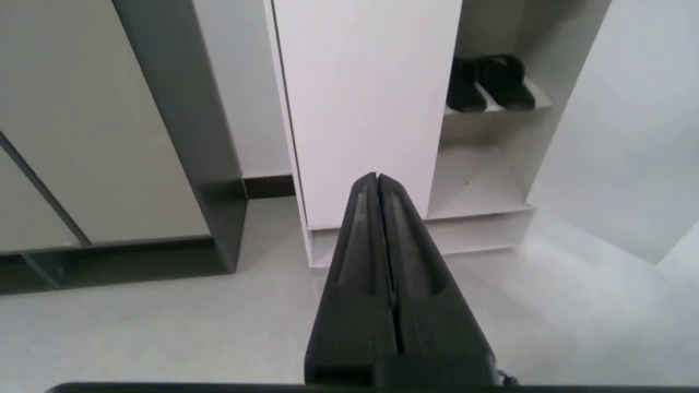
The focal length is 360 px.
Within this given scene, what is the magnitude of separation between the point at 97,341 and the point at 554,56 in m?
1.050

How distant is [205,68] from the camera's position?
29.70 inches

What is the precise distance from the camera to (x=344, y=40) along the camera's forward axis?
1.629ft

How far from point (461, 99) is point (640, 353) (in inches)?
24.12

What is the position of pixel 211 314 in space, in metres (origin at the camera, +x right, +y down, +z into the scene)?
(-0.292, 0.241, 0.755)

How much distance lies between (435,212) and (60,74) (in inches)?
26.86

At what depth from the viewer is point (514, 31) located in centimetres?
77.3

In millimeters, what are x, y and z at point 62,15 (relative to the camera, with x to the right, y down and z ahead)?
(-366, -238, 452)

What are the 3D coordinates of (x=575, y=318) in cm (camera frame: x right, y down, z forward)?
(47.9, 24.7, 74.7)

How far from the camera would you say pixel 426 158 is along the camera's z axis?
642mm

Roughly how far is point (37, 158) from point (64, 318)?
37.6cm

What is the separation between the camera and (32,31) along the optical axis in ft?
1.510

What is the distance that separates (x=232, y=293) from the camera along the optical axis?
0.792 m

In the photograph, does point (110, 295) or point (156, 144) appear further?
point (110, 295)

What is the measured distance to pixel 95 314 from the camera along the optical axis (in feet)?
2.487

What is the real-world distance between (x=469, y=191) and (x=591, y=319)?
1.205 feet

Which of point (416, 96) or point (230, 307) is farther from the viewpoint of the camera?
point (230, 307)

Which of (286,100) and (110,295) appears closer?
(286,100)

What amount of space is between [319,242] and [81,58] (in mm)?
573

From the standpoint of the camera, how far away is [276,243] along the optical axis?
890 millimetres

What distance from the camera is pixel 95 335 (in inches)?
28.56
